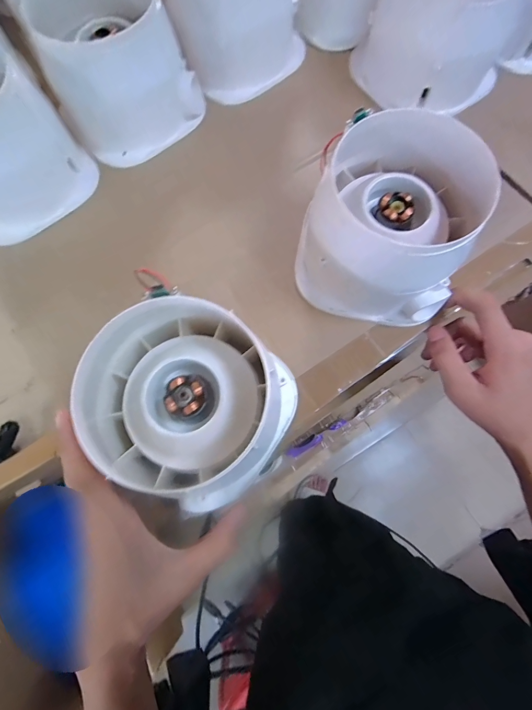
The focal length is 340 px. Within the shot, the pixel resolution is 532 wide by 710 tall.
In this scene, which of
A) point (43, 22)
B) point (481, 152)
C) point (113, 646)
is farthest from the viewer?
point (43, 22)

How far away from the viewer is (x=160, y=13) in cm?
30.6

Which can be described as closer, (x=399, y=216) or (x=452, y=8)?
(x=399, y=216)

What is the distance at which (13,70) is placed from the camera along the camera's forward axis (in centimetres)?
27.7

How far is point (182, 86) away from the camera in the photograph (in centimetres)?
34.4

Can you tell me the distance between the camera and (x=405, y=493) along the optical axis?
136.4 cm

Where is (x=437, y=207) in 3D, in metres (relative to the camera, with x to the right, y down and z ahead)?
(0.132, -0.114, 0.265)

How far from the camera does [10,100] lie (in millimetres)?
279

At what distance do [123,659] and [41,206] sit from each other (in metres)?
0.376

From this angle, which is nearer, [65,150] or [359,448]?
[65,150]

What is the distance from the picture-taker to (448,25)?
0.991 ft

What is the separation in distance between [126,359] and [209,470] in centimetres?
10.1

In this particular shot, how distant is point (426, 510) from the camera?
134.0 cm

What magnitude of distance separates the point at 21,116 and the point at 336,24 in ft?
1.131

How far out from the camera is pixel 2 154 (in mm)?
294

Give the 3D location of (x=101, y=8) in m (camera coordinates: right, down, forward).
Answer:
(-0.157, -0.332, 0.329)

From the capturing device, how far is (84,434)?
0.196 meters

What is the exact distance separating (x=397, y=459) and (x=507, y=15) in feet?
4.278

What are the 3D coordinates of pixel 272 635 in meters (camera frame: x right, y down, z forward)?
(0.006, 0.278, 0.341)

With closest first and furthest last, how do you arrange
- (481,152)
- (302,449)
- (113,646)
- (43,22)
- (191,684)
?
1. (113,646)
2. (481,152)
3. (191,684)
4. (43,22)
5. (302,449)

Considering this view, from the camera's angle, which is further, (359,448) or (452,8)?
(359,448)

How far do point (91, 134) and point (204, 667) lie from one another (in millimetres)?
507

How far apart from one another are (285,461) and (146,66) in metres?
0.862
